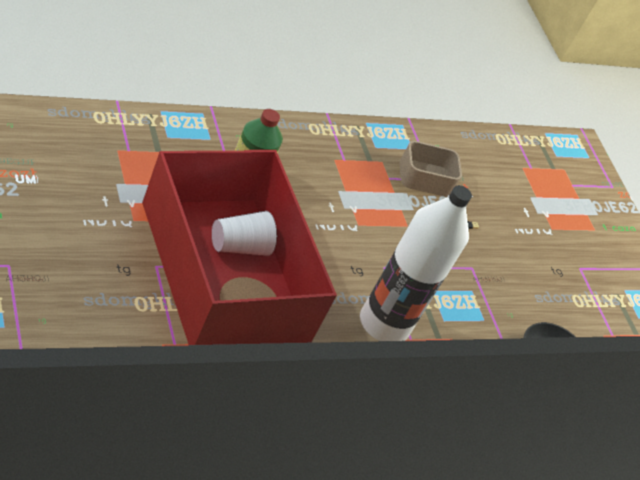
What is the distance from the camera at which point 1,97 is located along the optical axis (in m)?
2.145

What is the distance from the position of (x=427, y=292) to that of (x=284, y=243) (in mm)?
252

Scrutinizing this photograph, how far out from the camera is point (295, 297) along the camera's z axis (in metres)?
1.902

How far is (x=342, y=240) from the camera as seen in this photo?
7.181 feet

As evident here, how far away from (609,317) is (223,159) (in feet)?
2.449

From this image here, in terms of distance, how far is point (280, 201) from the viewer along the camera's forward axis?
2084mm

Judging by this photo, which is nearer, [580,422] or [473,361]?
[473,361]

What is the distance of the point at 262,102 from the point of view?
3309mm

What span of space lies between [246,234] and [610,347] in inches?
31.33

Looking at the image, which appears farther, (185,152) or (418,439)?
(185,152)

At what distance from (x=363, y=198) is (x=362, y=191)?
17 mm

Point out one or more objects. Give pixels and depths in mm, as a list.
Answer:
- bottle (417,267): 1942 mm
- cup (245,234): 2037 mm

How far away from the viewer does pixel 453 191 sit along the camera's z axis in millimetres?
1878

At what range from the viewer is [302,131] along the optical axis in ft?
7.678

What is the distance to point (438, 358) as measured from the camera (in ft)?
4.222

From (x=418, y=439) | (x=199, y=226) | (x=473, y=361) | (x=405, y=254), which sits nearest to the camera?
(x=473, y=361)

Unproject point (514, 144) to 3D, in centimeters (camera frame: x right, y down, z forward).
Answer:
(37.9, -18.6, 252.4)

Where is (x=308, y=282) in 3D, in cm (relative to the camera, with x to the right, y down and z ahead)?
(-1.8, 6.6, 200.6)
